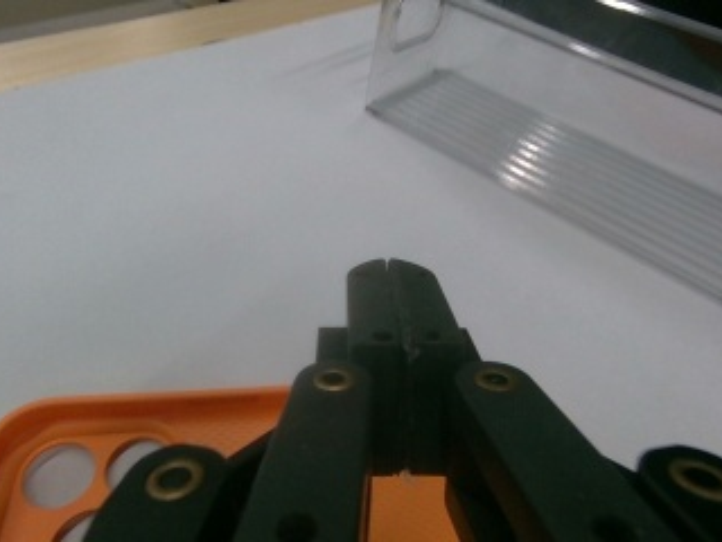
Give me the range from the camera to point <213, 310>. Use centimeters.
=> approx. 17.1 cm
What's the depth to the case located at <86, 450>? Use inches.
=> approx. 5.1 in
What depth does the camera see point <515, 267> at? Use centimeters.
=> approx. 21.5 cm
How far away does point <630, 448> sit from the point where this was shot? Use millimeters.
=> approx. 164 mm
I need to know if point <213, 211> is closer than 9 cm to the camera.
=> nope
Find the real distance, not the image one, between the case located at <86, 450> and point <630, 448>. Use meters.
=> approx. 0.167 m
